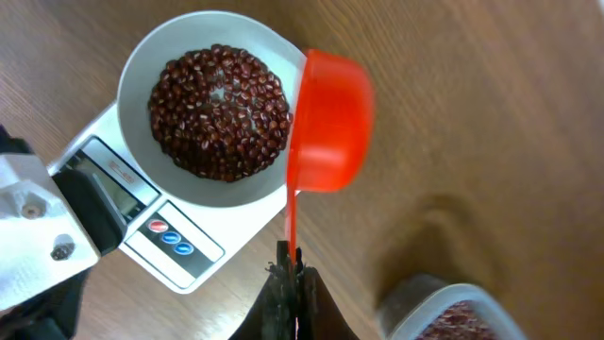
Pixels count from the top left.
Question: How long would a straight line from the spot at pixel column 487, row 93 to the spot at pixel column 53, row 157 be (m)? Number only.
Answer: 0.411

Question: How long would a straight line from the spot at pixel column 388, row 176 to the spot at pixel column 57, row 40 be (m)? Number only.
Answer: 0.308

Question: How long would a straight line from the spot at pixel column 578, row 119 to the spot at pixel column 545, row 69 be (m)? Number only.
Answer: 0.075

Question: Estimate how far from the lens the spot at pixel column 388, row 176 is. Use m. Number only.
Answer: 0.309

